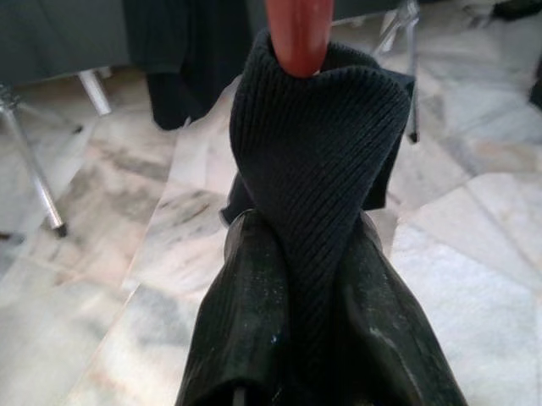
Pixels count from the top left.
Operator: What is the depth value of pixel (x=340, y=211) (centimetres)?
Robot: Looks like 6.5 cm.
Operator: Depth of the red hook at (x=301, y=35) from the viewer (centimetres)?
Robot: Approximately 5.8 cm.
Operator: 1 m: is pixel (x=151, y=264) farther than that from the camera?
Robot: no
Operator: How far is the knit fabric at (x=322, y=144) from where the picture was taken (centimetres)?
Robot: 6.7 cm.
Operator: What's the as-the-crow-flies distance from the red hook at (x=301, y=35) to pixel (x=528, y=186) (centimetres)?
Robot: Straight line: 113.9 cm.
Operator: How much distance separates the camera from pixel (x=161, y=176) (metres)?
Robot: I'd estimate 1.037 m.
